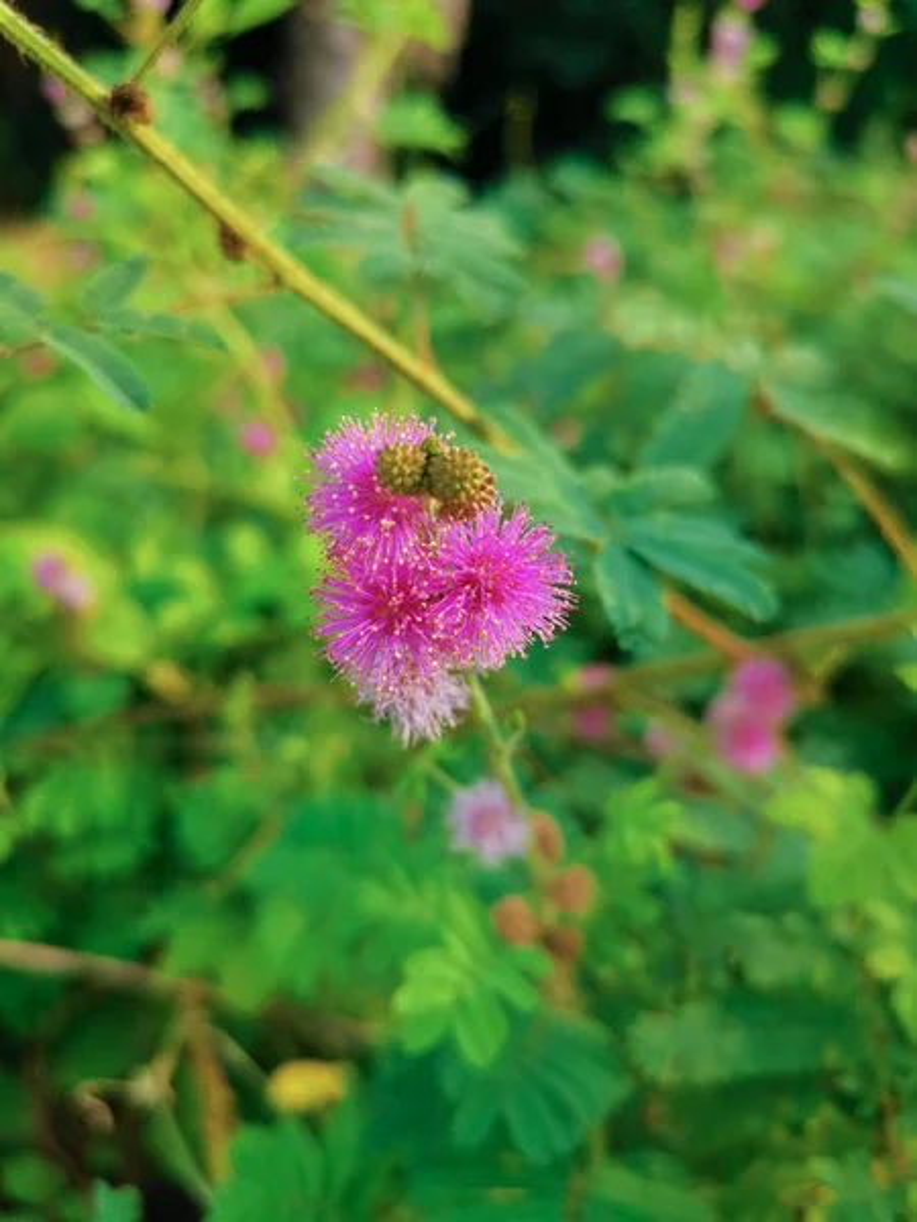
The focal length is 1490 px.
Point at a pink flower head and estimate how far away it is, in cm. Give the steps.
Location: (502, 585)
Opposite edges: (492, 667), (516, 506)
Size in the image = √((516 - 492)² + (667 - 506)²) = 163 px
True size ≈ 1.7 cm
Distance from the camera = focal length · true size / size in the image = 1490 · 1.7 / 163 = 15.5 cm
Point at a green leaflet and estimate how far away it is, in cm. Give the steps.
Location: (100, 365)
Opposite edges: (49, 326), (147, 404)
Size in the image = √((147 - 49)² + (404 - 326)²) = 125 px
True size ≈ 1.4 cm
Distance from the camera = focal length · true size / size in the image = 1490 · 1.4 / 125 = 16.7 cm
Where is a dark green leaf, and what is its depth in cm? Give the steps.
Location: (699, 418)
Opposite edges: (661, 465), (736, 373)
Size in the image = √((736 - 661)² + (465 - 373)²) = 119 px
True size ≈ 1.9 cm
Distance from the camera = focal length · true size / size in the image = 1490 · 1.9 / 119 = 23.8 cm
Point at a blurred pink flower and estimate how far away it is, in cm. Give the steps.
Location: (488, 823)
Opposite edges: (461, 791), (514, 856)
Size in the image = √((514 - 461)² + (856 - 791)²) = 84 px
True size ≈ 1.1 cm
Distance from the camera = focal length · true size / size in the image = 1490 · 1.1 / 84 = 19.5 cm
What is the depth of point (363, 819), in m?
0.240
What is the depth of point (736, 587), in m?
0.184
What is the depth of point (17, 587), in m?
0.281
